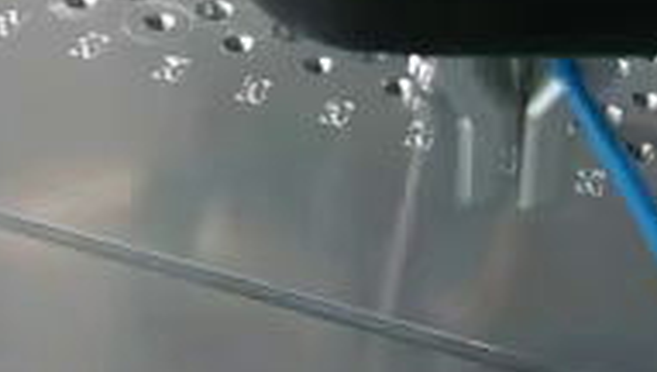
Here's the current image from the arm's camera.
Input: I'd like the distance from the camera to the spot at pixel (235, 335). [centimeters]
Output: About 19.3 cm.
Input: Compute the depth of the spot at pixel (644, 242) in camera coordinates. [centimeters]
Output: The depth is 21.8 cm.
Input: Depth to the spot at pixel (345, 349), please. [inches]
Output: I'd say 7.6 in.
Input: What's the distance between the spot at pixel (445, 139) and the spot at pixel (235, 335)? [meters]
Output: Best guess: 0.072 m.
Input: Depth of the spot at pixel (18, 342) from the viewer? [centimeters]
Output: About 18.9 cm.
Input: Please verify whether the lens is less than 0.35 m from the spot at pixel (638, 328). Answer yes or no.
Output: yes
